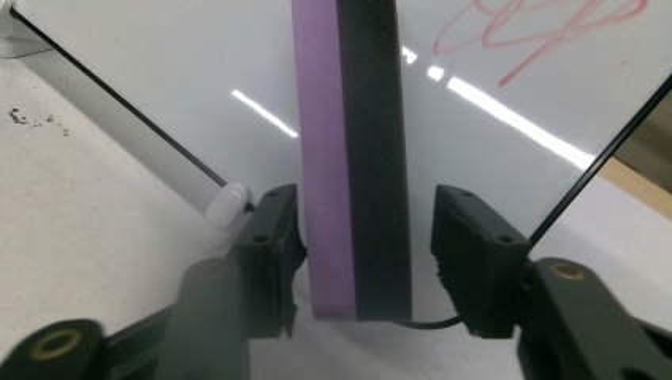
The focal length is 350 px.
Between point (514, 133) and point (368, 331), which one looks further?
point (368, 331)

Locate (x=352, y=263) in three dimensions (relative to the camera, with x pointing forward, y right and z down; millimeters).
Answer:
(77, 4, 17)

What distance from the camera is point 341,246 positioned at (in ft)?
0.254

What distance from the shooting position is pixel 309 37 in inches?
3.06

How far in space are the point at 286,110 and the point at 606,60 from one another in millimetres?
118

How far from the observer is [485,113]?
12.8 centimetres

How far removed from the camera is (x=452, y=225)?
0.089 meters

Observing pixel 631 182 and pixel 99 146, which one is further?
pixel 631 182

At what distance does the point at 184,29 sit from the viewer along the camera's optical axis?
0.153m

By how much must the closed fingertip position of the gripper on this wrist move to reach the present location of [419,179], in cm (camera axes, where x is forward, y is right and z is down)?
(2.1, 2.4, -1.0)

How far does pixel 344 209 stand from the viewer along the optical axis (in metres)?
0.077

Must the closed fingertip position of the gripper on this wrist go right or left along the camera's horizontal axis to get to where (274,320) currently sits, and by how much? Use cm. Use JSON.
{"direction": "left", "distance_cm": 2.2}

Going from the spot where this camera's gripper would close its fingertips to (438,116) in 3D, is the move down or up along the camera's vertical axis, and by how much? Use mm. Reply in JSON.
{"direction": "up", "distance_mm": 35}

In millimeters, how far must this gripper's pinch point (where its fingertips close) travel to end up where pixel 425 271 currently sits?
42

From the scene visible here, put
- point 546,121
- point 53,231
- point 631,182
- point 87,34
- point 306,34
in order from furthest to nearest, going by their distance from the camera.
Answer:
point 631,182
point 87,34
point 53,231
point 546,121
point 306,34

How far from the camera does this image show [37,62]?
0.198 metres

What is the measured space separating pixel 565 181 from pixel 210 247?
0.150m

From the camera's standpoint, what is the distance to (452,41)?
130 mm

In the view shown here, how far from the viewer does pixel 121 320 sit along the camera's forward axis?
13.3 centimetres

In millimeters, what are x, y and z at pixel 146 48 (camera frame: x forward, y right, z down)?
(159, -87, -66)

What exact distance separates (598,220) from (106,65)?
1.125 feet

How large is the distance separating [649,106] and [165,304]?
194mm

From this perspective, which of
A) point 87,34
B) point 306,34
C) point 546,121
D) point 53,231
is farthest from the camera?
point 87,34

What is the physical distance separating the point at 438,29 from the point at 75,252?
173mm

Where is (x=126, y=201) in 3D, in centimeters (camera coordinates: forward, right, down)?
(16.3, -10.0, 0.6)
